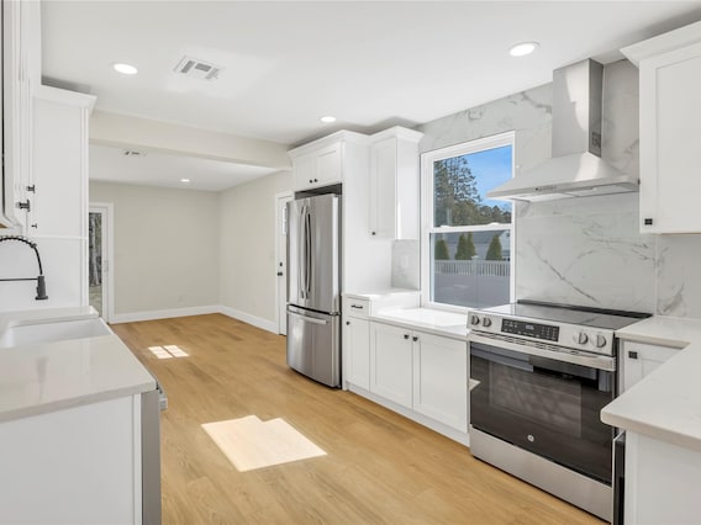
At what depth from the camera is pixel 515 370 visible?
2426mm

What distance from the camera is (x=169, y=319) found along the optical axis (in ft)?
24.2

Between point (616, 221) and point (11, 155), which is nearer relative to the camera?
point (11, 155)

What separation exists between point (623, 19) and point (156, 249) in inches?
289

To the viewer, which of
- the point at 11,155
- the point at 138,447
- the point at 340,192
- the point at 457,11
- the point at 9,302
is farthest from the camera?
the point at 340,192

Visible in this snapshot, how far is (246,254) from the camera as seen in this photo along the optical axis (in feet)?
23.5

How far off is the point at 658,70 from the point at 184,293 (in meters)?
7.52

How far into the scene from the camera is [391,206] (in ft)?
12.4

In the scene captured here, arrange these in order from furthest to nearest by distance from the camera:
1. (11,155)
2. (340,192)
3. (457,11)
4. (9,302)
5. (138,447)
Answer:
(340,192) > (9,302) > (457,11) > (138,447) > (11,155)

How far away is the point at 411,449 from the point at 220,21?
2.81m

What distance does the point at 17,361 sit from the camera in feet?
4.55

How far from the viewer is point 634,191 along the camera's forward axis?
8.19 ft

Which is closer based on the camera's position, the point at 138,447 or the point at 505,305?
the point at 138,447

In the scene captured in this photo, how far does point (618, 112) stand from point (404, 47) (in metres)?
1.40

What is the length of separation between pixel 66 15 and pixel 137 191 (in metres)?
5.74

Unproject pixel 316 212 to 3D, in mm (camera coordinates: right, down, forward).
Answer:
(-333, -484, 3965)

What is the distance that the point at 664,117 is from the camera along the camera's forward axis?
215cm

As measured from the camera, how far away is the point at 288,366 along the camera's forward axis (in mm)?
4578

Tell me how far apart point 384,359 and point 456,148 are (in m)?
1.92

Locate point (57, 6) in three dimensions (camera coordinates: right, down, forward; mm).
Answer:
(-1426, -1245, 1942)

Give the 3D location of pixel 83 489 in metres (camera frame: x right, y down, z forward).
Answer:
(-0.75, 0.64, 1.12)

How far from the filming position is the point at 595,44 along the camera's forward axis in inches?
94.5

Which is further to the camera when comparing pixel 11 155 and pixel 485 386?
pixel 485 386
